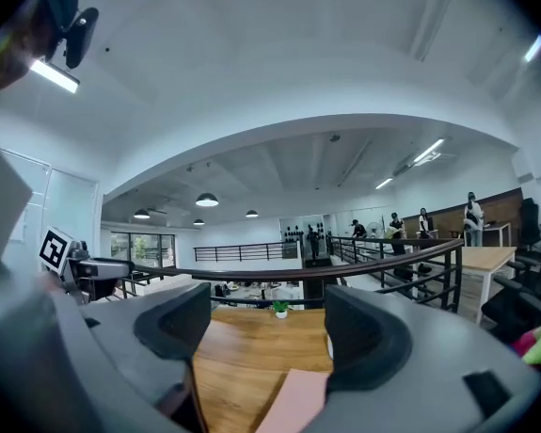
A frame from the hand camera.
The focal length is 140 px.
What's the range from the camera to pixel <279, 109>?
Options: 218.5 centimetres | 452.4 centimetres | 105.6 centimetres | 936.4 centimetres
105.6 centimetres
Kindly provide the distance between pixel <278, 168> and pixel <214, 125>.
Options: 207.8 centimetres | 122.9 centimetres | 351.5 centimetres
351.5 centimetres
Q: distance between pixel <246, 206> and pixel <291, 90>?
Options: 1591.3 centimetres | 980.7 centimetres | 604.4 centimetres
604.4 centimetres
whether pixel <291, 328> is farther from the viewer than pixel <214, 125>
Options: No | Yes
No
